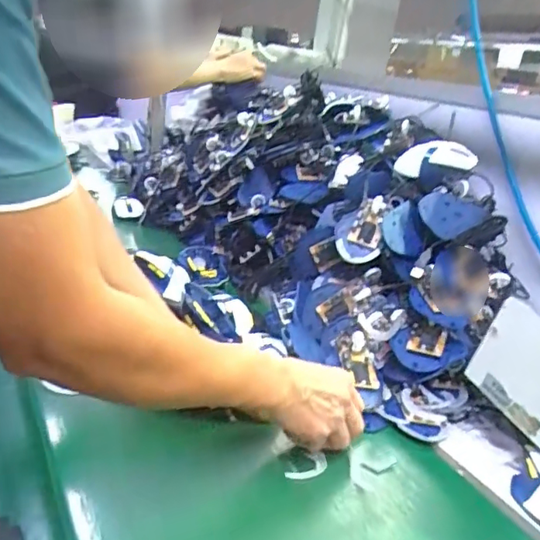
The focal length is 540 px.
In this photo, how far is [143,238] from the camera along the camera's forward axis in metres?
1.338

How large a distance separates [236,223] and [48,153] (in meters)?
0.805

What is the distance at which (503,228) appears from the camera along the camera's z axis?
88.3 centimetres

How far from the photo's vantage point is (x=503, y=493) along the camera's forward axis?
59.7cm

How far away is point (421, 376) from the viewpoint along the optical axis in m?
0.729

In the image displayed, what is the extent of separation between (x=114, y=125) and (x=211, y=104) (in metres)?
0.844

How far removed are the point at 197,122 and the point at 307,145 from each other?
18.41 inches

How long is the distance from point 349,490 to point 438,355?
0.803ft

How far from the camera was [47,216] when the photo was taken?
0.332 m

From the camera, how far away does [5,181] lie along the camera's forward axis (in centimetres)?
30.5

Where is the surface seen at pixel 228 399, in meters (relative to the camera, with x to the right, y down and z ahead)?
(-0.037, 0.114, 0.480)

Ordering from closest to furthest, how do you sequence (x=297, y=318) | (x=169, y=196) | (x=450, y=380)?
(x=450, y=380) < (x=297, y=318) < (x=169, y=196)

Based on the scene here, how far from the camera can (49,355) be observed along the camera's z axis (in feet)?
1.187

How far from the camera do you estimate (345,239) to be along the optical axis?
87.2 cm

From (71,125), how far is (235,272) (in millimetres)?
1598

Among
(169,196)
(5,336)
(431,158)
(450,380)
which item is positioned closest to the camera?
(5,336)

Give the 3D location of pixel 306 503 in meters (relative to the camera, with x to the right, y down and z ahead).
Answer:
(0.038, 0.246, 0.572)

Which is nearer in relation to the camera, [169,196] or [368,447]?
[368,447]

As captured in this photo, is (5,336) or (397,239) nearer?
(5,336)

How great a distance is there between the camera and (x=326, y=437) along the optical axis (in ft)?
1.886

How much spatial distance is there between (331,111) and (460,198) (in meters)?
0.396

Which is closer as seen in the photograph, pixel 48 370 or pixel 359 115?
pixel 48 370

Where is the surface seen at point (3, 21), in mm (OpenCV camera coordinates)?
(-153, -142, 312)
